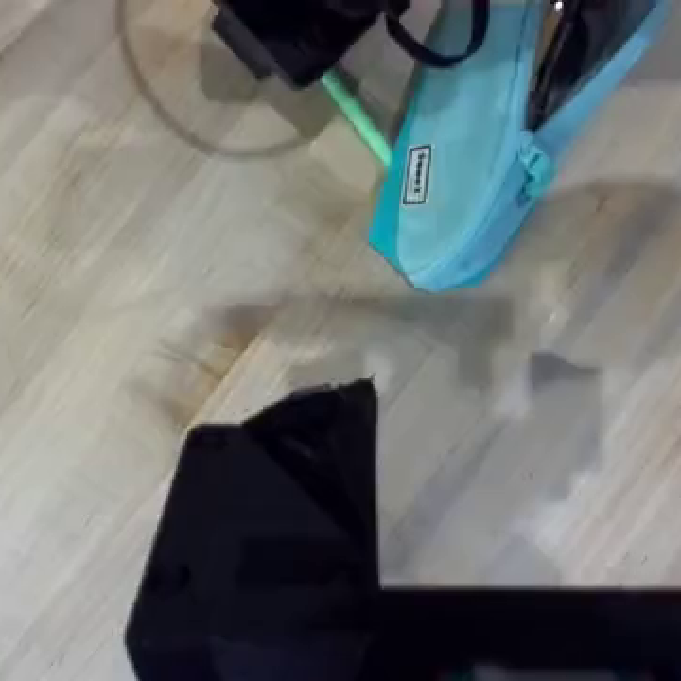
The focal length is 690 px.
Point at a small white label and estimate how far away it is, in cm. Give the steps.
Position in the image: (419, 157)
Edges: (414, 202), (421, 146)
Span in the image = √((421 − 414)² + (202 − 146)²) = 56 px
Real span ≈ 3.1 cm
Depth = focal length × real span ÷ span in the image = 690 × 3.1 ÷ 56 = 38.2 cm
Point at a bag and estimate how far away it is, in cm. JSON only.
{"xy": [473, 161], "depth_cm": 34.9}
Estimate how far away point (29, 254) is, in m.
0.419
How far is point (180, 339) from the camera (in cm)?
42.1
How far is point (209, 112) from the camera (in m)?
0.426
